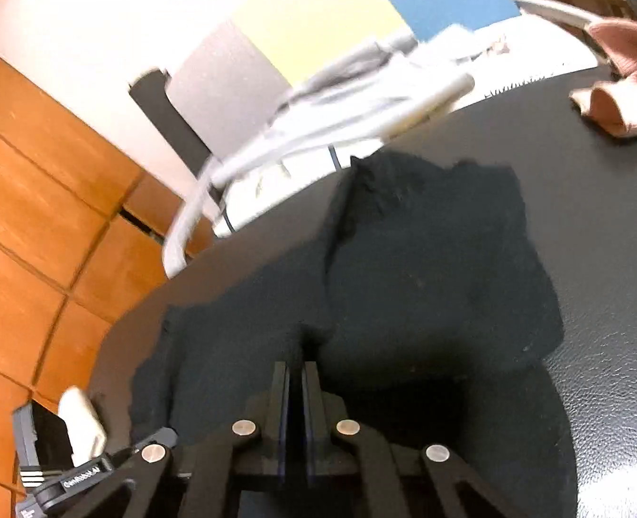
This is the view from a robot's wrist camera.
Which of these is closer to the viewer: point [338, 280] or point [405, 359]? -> point [405, 359]
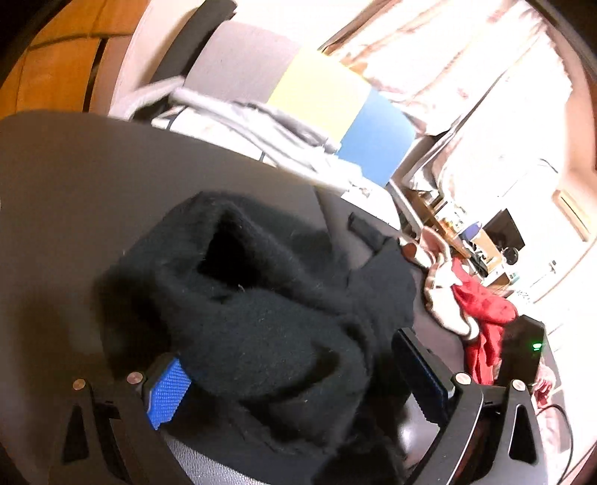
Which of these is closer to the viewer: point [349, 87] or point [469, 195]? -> point [349, 87]
